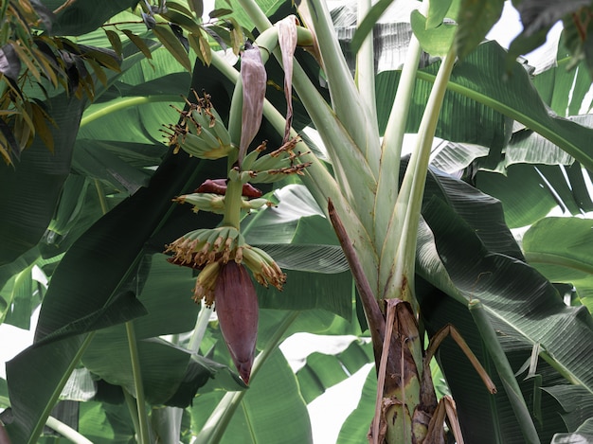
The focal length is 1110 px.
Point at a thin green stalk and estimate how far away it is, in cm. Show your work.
Position in the image: (412, 197)
Opposite edges: (391, 295), (452, 45)
Size in the image = √((452 − 391)² + (295 − 45)²) = 257 px
Physical size ≈ 73.3 cm
Depth = focal length × physical size ÷ size in the image = 1110 × 73.3 ÷ 257 = 316.6 cm
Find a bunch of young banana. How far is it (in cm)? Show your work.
Position in the image: (218, 202)
Opposite edges: (173, 200), (270, 204)
Size in the image = √((270 − 173)² + (204 − 200)²) = 97 px
Physical size ≈ 24.1 cm
Depth = focal length × physical size ÷ size in the image = 1110 × 24.1 ÷ 97 = 275.8 cm
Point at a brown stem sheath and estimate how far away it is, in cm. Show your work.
Position in the image: (360, 282)
Opposite edges: (330, 199), (377, 365)
Size in the image = √((377 − 330)² + (365 − 199)²) = 173 px
Physical size ≈ 46.8 cm
Depth = focal length × physical size ÷ size in the image = 1110 × 46.8 ÷ 173 = 300.3 cm
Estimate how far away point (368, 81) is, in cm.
354.6
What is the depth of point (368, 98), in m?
3.49
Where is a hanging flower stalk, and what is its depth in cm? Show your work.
Position in the image: (230, 203)
Opposite edges: (244, 381), (250, 46)
Size in the image = √((250 − 244)² + (381 − 46)²) = 335 px
Physical size ≈ 80.1 cm
Depth = focal length × physical size ÷ size in the image = 1110 × 80.1 ÷ 335 = 265.4 cm
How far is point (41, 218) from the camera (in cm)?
370.0
